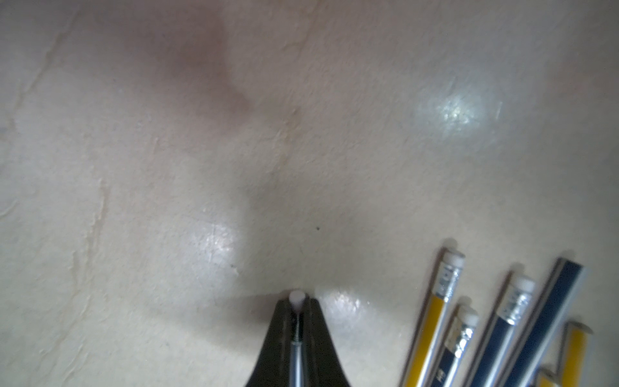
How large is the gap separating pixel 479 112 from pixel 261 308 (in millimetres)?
107

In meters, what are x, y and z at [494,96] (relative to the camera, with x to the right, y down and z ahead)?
(0.068, -0.030, 0.076)

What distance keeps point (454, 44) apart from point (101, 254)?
0.477 feet

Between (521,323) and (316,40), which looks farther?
(521,323)

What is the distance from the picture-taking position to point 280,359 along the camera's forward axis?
64mm

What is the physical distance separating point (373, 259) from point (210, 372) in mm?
83

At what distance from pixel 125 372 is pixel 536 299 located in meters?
0.18

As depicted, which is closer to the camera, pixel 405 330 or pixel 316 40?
pixel 316 40

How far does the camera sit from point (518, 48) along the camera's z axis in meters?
0.07

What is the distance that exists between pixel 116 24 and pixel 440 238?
0.13 metres

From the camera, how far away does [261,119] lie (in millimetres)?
75

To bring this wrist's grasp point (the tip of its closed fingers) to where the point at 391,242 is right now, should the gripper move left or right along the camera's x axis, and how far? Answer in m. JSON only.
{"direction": "right", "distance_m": 0.035}

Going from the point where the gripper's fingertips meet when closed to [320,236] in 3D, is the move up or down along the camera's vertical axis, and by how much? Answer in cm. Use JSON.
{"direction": "up", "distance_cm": 3.3}

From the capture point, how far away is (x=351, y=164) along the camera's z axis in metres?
0.08

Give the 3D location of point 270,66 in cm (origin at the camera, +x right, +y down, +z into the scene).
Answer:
(-1.0, -3.8, 7.2)

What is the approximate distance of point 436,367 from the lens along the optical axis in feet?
0.32

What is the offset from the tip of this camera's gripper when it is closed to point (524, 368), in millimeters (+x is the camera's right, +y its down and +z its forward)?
(100, 24, 1)

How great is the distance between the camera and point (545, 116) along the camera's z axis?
0.08m

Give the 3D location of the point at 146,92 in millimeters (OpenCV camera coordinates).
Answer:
(-51, -30, 73)

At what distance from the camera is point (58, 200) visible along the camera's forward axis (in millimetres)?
78

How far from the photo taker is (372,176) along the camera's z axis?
0.262ft

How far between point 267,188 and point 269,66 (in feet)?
0.13

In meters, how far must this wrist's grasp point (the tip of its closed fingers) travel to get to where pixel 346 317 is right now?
0.02

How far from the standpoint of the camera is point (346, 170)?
79mm
